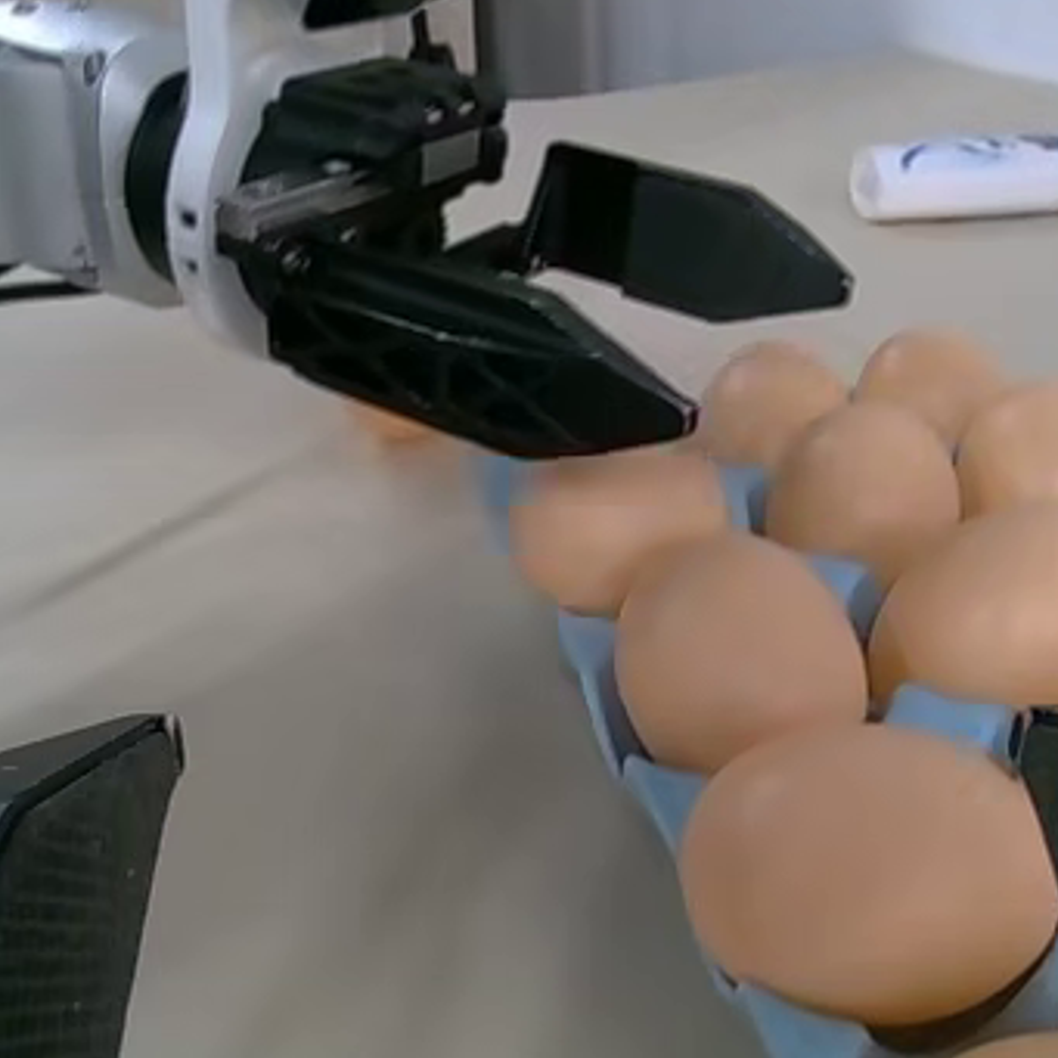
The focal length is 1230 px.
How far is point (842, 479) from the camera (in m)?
0.240
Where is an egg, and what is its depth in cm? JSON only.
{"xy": [864, 864], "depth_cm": 15.3}
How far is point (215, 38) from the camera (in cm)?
21.7
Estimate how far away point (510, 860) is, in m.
0.223
